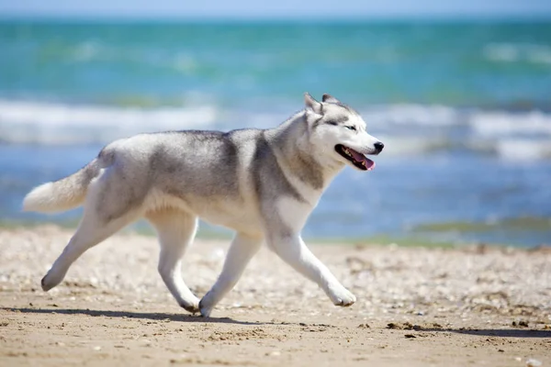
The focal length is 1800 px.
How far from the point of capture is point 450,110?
48844 mm

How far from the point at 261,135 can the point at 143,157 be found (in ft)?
3.26

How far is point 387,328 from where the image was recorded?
44.9 ft

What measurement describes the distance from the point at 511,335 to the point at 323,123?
214 cm

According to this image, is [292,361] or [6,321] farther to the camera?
[6,321]

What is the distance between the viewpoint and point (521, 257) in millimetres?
20016

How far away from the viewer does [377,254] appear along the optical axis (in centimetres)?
2033

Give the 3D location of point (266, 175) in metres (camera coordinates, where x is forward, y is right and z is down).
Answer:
(13.90, -0.07, -0.06)

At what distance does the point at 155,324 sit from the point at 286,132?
1989mm

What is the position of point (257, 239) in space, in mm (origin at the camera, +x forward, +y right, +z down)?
(14562, -145, 450)

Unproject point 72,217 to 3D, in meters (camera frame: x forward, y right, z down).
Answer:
(24.59, -2.78, 0.47)

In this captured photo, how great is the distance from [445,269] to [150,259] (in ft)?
10.4

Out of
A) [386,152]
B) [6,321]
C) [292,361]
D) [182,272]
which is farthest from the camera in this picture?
[386,152]

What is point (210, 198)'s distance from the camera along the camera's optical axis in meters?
14.1

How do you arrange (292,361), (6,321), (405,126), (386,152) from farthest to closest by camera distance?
(405,126) → (386,152) → (6,321) → (292,361)

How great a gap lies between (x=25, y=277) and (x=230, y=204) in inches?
135

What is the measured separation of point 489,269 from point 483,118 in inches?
1066

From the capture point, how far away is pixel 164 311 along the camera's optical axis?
1496 centimetres

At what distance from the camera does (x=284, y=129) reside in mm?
14297

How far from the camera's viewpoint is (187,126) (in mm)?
44656

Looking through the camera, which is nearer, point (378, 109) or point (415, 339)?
point (415, 339)

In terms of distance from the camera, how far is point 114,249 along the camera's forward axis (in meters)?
20.0

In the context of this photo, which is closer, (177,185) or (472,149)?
(177,185)
